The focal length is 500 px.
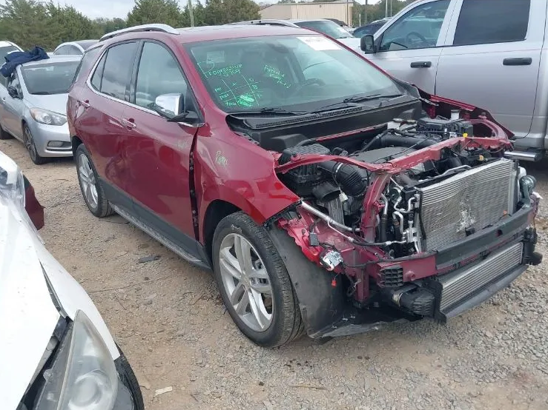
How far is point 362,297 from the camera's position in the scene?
2603 millimetres

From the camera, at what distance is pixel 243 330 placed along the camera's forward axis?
3.11m

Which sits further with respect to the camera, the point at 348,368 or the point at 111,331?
the point at 111,331

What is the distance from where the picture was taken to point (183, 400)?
2.73 metres

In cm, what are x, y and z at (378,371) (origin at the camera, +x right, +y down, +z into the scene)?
(59, 93, 280)

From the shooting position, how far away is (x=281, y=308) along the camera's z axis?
268 centimetres

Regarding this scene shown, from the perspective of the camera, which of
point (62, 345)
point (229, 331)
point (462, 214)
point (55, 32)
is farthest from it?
point (55, 32)

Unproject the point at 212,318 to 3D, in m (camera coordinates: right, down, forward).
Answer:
(-0.42, 0.77, 3.43)

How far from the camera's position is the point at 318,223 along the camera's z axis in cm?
264

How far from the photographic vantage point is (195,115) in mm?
3165

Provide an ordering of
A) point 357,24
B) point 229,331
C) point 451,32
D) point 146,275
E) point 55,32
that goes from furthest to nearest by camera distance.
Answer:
point 357,24 → point 55,32 → point 451,32 → point 146,275 → point 229,331

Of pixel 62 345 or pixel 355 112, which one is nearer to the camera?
pixel 62 345

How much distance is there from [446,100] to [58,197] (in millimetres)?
4797

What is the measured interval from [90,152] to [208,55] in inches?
80.4

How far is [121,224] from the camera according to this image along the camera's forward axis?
5261 millimetres

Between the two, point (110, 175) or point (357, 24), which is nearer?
point (110, 175)

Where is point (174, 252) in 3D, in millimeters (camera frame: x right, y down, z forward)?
(-798, 384, 4042)

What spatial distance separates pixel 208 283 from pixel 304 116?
155 centimetres

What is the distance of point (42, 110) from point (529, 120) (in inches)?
270

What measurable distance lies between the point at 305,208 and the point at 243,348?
1.06m

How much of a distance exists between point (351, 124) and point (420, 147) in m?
0.50

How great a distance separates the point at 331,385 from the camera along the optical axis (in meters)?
2.74

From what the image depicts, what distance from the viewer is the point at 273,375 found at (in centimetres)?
285
